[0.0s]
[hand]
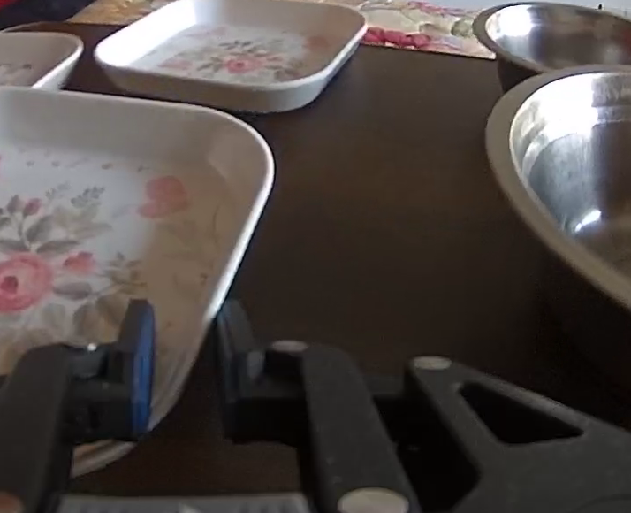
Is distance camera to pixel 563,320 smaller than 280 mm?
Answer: Yes.
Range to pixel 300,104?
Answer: The distance between the lens and pixel 300,104 is 318 mm.
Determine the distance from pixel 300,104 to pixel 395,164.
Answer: The segment joining pixel 300,104 and pixel 395,164 has a length of 68 mm.
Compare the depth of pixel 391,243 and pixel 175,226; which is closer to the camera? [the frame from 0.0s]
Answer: Weighing pixel 391,243 against pixel 175,226 for camera distance, the nearer is pixel 175,226.
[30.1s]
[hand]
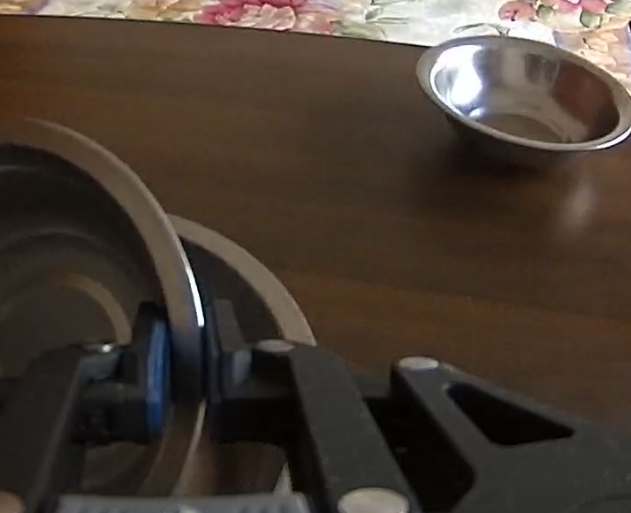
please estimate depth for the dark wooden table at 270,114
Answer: The depth of the dark wooden table at 270,114 is 393 mm.
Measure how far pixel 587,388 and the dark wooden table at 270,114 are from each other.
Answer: As the crow flies, pixel 587,388 to the dark wooden table at 270,114 is 247 mm.
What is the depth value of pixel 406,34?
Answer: The camera's distance to pixel 406,34 comes out to 1111 mm.
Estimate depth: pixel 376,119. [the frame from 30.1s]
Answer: Pixel 376,119 has a depth from the camera of 391 mm.
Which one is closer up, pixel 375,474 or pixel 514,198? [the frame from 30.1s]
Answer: In the comparison between pixel 375,474 and pixel 514,198, the closer to the camera is pixel 375,474.
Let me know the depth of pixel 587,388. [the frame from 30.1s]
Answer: The depth of pixel 587,388 is 250 mm.
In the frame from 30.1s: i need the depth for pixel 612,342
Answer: Pixel 612,342 sits 267 mm from the camera.
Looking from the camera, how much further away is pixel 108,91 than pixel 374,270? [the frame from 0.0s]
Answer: Subtracting the depth of pixel 374,270 from that of pixel 108,91 gives 118 mm.
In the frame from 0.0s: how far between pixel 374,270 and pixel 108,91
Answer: The segment joining pixel 374,270 and pixel 108,91 has a length of 204 mm.
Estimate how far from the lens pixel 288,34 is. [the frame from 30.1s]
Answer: The distance between the lens and pixel 288,34 is 474 mm.
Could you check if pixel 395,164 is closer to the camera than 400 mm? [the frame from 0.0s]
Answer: Yes.
